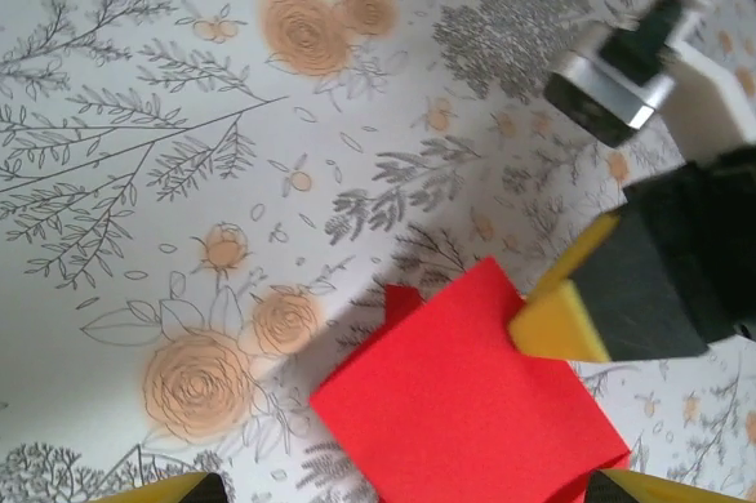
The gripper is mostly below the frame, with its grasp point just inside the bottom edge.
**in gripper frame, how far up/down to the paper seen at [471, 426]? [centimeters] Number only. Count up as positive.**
-5.9

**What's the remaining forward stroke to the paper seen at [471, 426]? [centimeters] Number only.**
9.3

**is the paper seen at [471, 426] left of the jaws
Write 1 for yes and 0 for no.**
0

